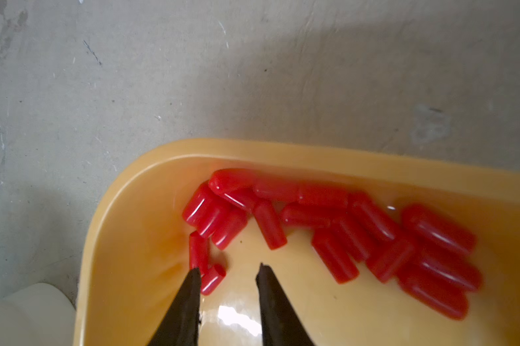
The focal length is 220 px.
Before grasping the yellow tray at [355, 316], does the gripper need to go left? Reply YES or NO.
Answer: NO
